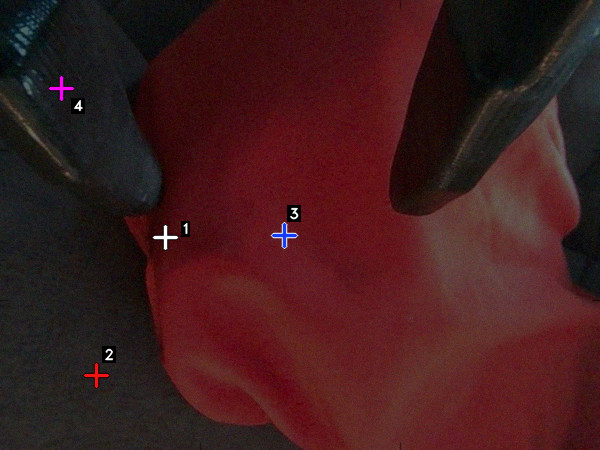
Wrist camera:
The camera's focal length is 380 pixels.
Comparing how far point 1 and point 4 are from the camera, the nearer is point 4.
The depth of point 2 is 101 millimetres.
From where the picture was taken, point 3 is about 106 millimetres away.
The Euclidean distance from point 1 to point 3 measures 31 millimetres.
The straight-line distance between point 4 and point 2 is 74 millimetres.
